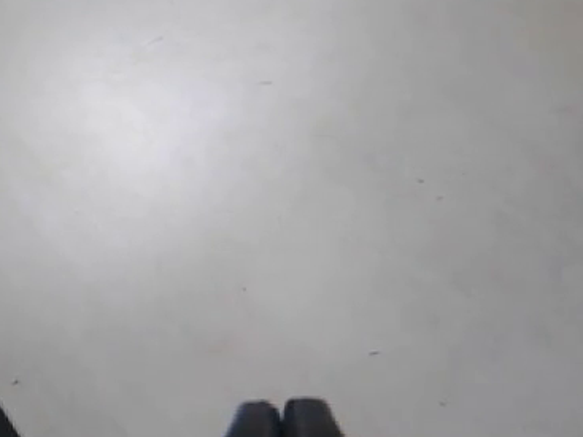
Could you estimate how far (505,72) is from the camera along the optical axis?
1.411 ft

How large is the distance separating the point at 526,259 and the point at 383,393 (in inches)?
3.76

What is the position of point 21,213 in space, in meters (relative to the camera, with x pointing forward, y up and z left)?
(0.469, 0.003, 0.162)

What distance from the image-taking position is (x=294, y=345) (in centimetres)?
39.4

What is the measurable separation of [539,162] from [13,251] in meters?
0.299

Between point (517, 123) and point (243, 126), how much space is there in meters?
0.152

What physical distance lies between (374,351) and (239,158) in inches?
5.47

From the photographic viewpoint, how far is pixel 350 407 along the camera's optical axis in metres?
0.374

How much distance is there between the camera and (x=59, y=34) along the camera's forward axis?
522 mm

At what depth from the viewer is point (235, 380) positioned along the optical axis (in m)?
0.393

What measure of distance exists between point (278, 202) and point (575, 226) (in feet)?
0.502

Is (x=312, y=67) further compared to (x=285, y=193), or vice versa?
(x=312, y=67)

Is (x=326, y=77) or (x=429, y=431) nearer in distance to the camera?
(x=429, y=431)

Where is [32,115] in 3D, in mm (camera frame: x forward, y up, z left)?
(498, 65, 164)

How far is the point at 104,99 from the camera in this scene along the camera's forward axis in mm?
490

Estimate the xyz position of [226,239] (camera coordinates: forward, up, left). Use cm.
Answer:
(42.9, -1.1, 3.6)

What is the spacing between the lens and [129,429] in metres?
0.396

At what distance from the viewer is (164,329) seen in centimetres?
41.5

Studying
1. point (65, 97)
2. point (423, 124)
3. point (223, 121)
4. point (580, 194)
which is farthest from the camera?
point (65, 97)

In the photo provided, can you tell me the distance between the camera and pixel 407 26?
0.458 meters

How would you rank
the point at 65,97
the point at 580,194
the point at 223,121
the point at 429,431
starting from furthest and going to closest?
the point at 65,97, the point at 223,121, the point at 580,194, the point at 429,431

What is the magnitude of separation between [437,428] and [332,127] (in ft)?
0.572

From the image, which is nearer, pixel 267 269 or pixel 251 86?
pixel 267 269
